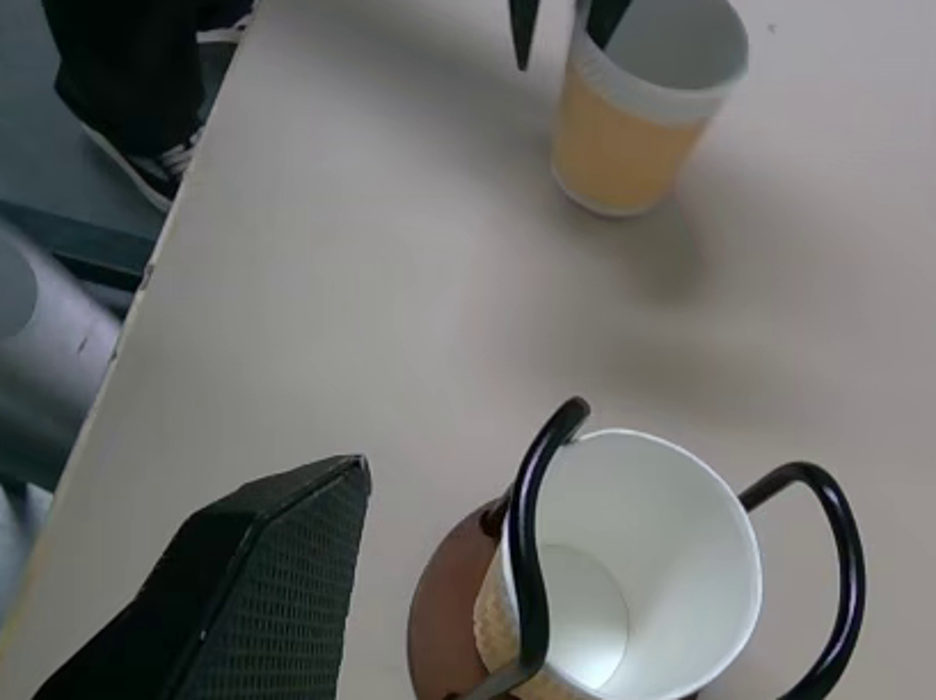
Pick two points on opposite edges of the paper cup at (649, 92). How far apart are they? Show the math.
Real size: about 6.0 cm
Edges: (565, 78), (721, 104)
Apparent size = sqrt((721 - 565)^2 + (104 - 78)^2) = 158 px
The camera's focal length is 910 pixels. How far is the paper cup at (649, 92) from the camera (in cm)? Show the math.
Depth = focal length * real size / apparent size = 910 * 6.0 / 158 = 34.6 cm
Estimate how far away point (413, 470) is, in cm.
32.1
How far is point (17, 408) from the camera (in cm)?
42.9
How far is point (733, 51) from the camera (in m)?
0.346
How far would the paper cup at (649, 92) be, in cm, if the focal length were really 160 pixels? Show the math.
Depth = focal length * real size / apparent size = 160 * 6.0 / 158 = 6.1 cm
